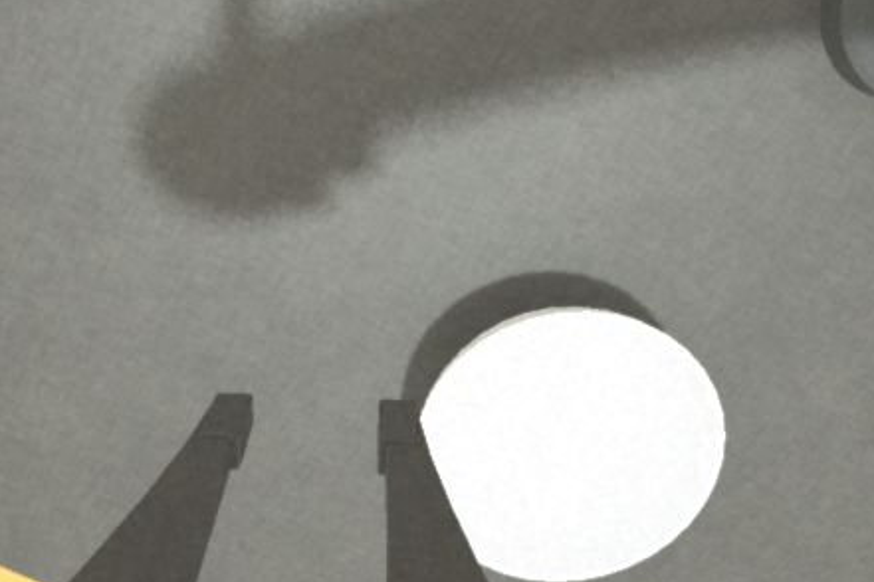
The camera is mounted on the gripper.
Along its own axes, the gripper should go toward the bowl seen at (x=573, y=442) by 117 mm right and 142 mm down.
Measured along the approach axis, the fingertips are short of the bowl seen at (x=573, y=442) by 229 mm.
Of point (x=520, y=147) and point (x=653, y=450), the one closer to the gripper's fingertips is point (x=520, y=147).
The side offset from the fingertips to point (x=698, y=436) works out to 166 mm right.
